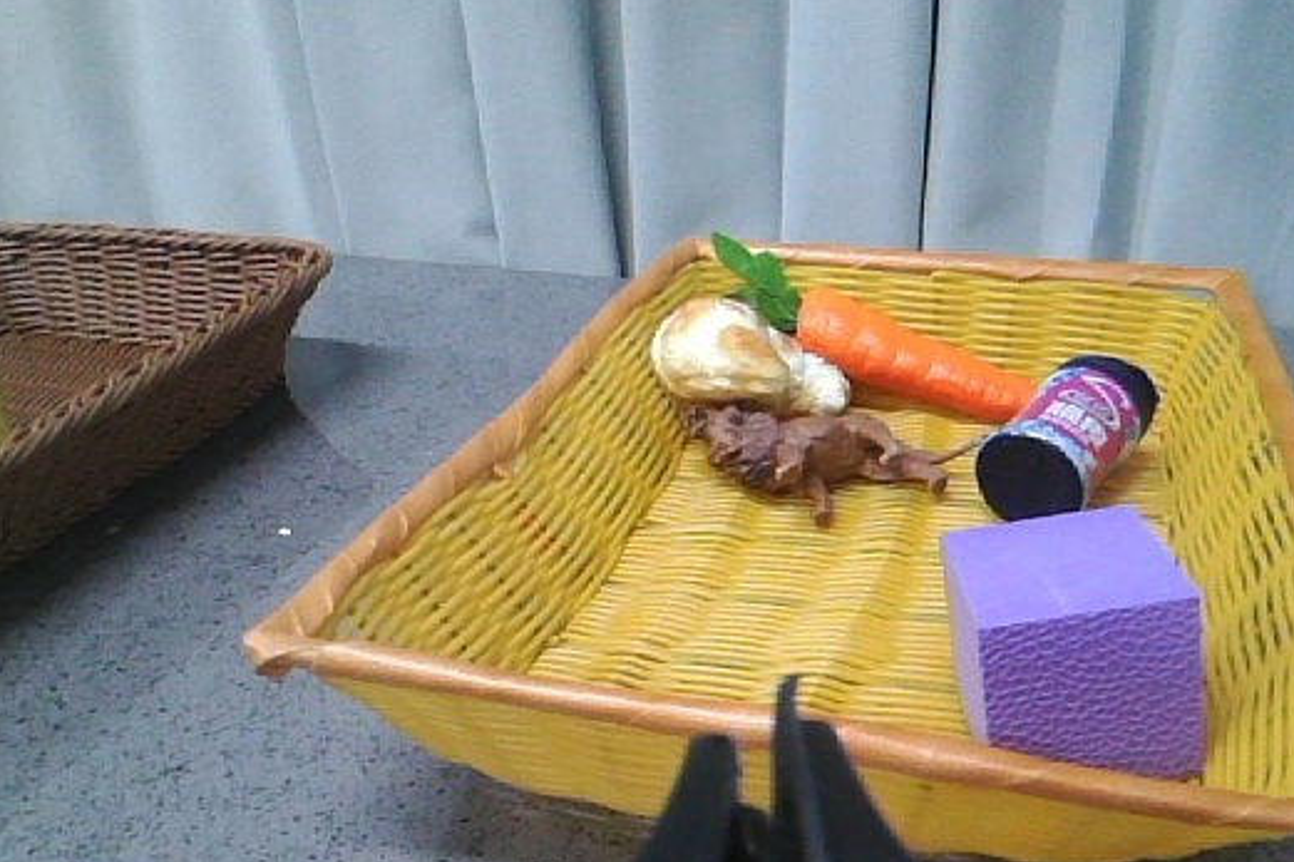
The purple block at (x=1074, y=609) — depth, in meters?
0.329 m.
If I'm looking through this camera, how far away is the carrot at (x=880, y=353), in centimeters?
58.5 cm.
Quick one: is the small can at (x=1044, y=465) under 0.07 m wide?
Yes.
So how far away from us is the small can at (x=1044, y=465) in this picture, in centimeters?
48.6 cm.
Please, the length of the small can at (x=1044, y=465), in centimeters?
8.8 cm.
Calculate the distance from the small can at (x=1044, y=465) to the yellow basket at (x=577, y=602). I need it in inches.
7.5 in.
